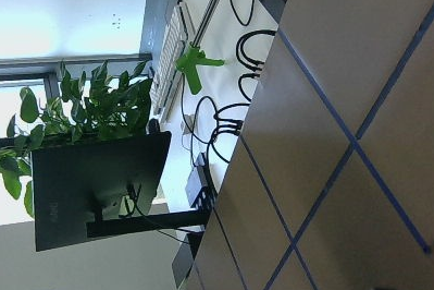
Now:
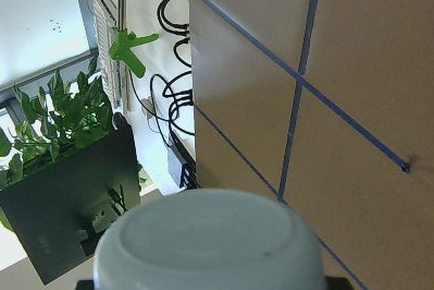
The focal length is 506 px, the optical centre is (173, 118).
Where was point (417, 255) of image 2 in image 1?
out of view
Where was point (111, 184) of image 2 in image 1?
[132, 180]
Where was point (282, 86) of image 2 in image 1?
[334, 143]
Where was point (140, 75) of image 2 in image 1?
[195, 92]
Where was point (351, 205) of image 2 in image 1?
[361, 270]
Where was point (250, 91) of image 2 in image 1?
[301, 139]
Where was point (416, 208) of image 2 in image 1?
[422, 289]
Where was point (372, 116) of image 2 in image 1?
[411, 195]
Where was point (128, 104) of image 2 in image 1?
[169, 114]
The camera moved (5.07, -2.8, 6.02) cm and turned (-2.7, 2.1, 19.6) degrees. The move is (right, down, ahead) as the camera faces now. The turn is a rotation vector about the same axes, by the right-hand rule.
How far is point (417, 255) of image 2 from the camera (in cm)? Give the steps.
Same point in image 1: out of view, so can't triangulate
Depth ≈ 53.3 cm
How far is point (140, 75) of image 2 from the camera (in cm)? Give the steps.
Same point in image 1: (195, 92)
Lens distortion: small
Without the rotation = (195, 92) rotated by (2.7, -2.1, -19.6) degrees = (163, 66)
Shift in x = 163 - 140 = 23 px
Pixels from centre = 163 - 173 = -10 px
Depth = (focal length × move right - pixels from centre × move ahead) / shift = (506 × 5.07 - (-10) × 6.02) / 23 = (2565.42 - (-60.2)) / 23 = 2625.62 / 23 = 114.2 cm
